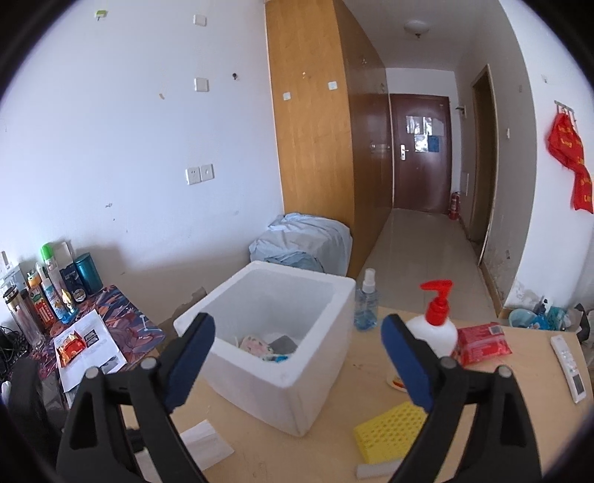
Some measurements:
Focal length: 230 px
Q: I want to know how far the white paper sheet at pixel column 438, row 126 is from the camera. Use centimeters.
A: 270.1 cm
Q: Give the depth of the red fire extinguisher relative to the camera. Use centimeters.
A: 298.2 cm
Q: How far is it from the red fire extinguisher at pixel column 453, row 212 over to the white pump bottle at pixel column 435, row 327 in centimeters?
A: 370.4 cm
